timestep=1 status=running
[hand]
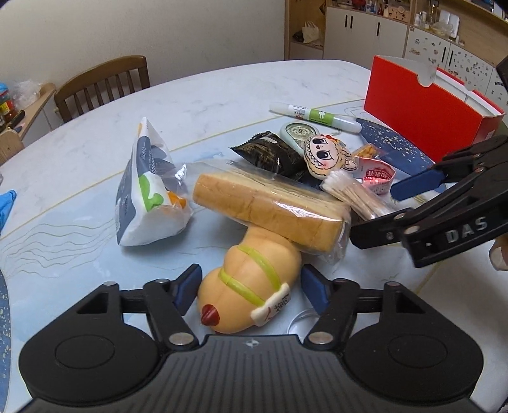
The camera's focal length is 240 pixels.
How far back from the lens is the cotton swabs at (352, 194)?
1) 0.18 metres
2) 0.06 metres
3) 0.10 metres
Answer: 1) 0.18 metres
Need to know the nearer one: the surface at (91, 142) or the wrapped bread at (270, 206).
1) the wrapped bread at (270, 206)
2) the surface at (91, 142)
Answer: 1) the wrapped bread at (270, 206)
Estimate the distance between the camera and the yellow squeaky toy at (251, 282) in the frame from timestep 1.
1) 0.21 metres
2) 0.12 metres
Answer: 2) 0.12 metres
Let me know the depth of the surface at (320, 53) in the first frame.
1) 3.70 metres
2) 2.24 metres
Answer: 2) 2.24 metres
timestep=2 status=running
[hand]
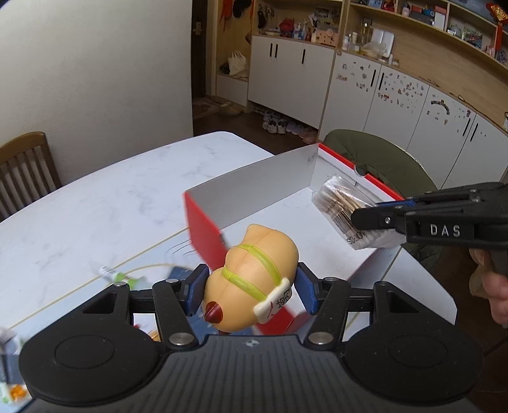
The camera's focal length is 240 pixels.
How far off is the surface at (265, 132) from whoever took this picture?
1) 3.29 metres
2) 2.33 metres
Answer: 2) 2.33 metres
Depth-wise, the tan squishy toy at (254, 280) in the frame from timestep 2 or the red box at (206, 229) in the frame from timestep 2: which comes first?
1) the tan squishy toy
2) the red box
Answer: 1) the tan squishy toy
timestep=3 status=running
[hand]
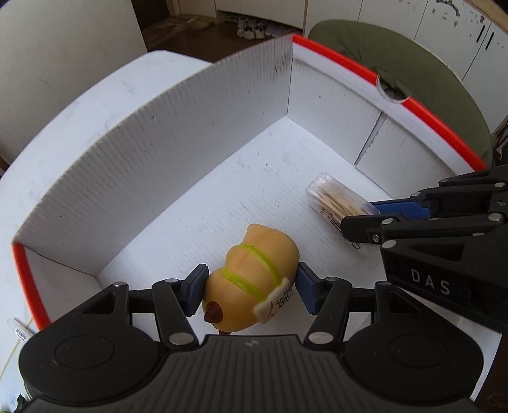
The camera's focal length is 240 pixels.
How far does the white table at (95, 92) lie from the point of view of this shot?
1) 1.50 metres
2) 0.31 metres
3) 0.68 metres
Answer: 2) 0.31 metres
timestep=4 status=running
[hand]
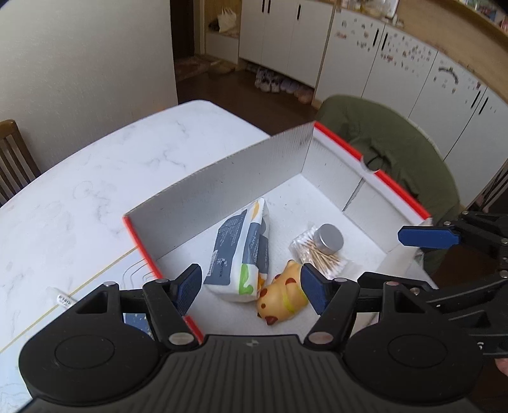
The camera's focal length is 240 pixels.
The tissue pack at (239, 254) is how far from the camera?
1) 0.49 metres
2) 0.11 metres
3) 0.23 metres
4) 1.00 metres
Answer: 3) 0.23 metres
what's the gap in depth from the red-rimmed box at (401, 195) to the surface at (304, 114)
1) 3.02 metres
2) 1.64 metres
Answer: 2) 1.64 metres
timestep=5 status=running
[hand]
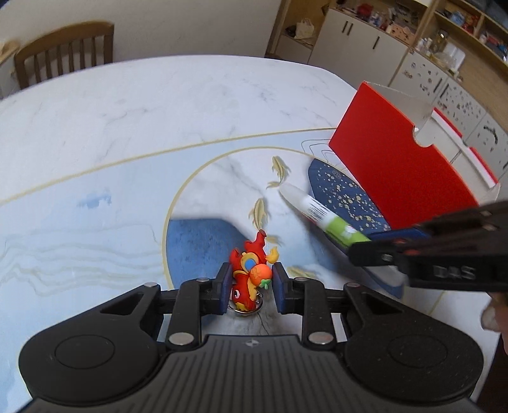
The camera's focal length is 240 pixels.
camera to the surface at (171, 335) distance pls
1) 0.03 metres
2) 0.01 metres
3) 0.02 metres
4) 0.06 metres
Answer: 4) 0.06 metres
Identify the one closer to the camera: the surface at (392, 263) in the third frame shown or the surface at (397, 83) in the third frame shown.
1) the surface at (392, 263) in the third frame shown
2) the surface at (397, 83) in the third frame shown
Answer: 1) the surface at (392, 263) in the third frame shown
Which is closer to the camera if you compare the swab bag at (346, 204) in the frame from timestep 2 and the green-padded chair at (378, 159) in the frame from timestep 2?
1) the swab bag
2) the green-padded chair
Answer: 1) the swab bag
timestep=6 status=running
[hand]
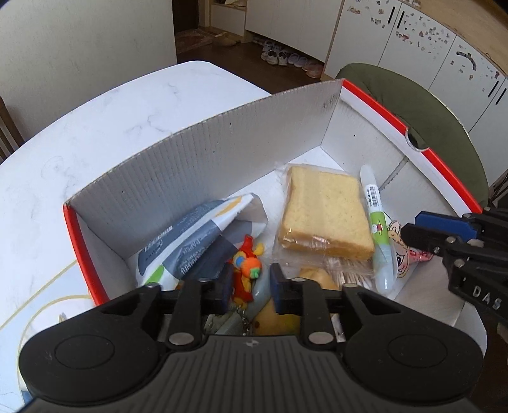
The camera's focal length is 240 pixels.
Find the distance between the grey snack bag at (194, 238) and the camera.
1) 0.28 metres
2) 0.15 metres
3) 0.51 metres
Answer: 2) 0.15 metres
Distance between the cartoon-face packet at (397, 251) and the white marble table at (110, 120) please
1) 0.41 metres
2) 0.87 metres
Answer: 1) 0.41 metres
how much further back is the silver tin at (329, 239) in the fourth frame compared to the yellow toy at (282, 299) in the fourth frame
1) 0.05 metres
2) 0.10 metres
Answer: 1) 0.05 metres
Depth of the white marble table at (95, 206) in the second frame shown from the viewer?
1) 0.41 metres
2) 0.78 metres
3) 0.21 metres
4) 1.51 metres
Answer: 1) 0.41 metres
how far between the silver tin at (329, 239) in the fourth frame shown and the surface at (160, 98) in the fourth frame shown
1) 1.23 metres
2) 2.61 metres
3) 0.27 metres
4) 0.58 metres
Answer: 1) 1.23 metres
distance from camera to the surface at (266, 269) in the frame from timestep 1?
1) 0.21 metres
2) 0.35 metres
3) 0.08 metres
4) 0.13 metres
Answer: 4) 0.13 metres
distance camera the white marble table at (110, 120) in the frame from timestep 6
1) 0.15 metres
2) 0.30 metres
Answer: 2) 0.30 metres
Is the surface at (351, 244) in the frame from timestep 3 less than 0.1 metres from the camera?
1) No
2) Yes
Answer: 1) No
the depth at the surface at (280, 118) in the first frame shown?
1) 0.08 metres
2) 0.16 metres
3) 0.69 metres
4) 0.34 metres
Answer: 4) 0.34 metres
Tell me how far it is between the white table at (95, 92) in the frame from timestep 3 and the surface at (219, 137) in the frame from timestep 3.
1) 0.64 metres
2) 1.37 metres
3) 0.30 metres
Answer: 3) 0.30 metres
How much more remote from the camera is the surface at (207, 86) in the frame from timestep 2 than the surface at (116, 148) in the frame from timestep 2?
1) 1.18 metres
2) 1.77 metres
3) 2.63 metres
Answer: 2) 1.77 metres
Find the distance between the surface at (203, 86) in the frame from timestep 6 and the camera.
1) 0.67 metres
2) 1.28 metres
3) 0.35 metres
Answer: 3) 0.35 metres
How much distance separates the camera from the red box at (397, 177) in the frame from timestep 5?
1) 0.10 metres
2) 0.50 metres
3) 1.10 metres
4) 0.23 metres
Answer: 4) 0.23 metres
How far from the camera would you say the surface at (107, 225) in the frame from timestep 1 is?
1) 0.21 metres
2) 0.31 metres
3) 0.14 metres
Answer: 1) 0.21 metres
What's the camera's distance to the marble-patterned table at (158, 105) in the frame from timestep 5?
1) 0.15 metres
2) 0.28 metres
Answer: 2) 0.28 metres
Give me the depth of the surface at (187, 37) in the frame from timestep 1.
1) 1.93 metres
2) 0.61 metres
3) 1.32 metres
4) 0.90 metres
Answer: 4) 0.90 metres
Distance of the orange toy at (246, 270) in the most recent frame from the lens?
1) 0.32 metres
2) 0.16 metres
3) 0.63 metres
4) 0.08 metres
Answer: 2) 0.16 metres
